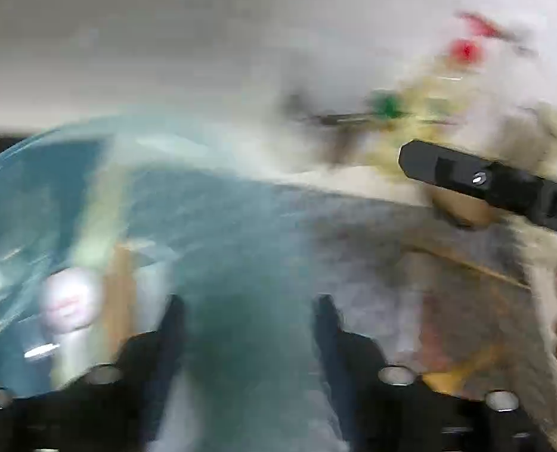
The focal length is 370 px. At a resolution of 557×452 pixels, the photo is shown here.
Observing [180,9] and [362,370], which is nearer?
[362,370]

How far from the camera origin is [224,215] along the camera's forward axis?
0.40 m

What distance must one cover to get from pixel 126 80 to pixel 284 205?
10.61 inches

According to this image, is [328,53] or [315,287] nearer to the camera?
[315,287]

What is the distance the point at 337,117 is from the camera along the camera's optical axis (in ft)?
1.37

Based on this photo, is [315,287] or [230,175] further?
[230,175]

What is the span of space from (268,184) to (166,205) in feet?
0.42

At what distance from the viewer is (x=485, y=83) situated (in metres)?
0.51

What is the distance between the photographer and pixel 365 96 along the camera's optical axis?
45.0 cm

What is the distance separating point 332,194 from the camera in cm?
46.4

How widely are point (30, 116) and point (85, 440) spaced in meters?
0.47

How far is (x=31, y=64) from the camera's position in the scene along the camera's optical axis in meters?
0.38

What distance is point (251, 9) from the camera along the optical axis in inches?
15.10

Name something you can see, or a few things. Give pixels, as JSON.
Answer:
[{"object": "blue glass plate", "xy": [228, 238]}]

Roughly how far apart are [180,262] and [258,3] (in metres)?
0.31

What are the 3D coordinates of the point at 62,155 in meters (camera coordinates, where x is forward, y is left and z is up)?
(0.351, 0.239, 0.078)

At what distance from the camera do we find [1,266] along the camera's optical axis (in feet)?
0.86

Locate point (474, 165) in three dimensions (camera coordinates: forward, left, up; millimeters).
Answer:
(154, -93, 27)
